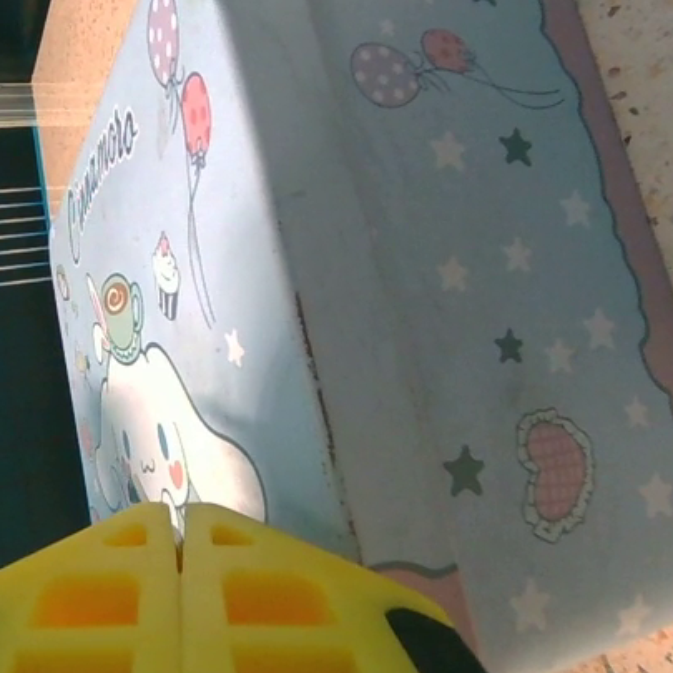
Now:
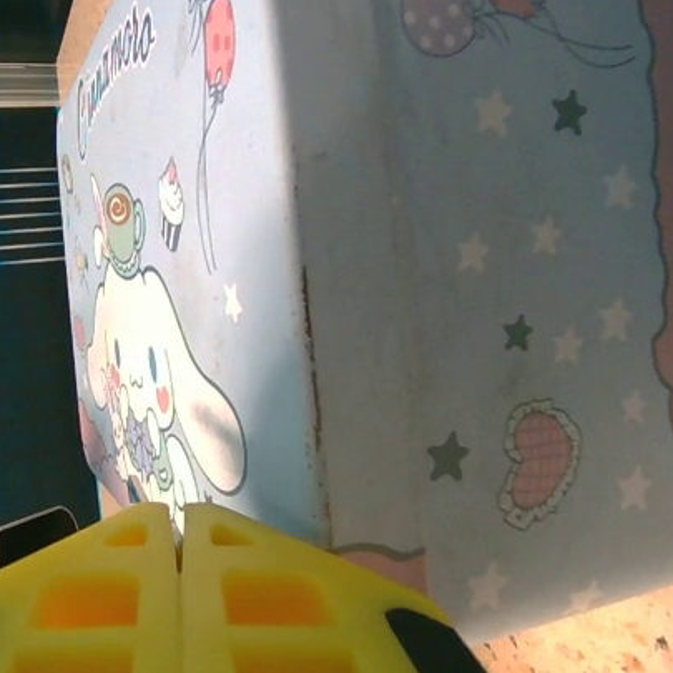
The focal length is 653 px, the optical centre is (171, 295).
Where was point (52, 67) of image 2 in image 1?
[27, 86]
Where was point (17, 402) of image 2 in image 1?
[3, 429]
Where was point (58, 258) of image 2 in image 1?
[41, 279]
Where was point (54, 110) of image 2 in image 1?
[30, 130]
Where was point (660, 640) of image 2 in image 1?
out of view
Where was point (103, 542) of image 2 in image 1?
on the gripper
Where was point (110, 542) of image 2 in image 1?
on the gripper
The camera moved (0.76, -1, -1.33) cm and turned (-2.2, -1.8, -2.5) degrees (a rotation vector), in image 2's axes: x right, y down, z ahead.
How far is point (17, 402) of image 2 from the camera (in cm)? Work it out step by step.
In image 1: (3, 429)
Lens distortion: small
Without the rotation = (3, 429) rotated by (2.2, 1.8, 2.5) degrees = (21, 395)
Shift in y = 395 - 402 = -7 px, too small to triangulate
Depth: about 75.6 cm
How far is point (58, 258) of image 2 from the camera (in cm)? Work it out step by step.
In image 1: (41, 279)
Lens distortion: small
Without the rotation = (41, 279) rotated by (2.2, 1.8, 2.5) degrees = (63, 249)
Shift in y = 249 - 258 = -9 px, too small to triangulate
Depth: about 78.6 cm
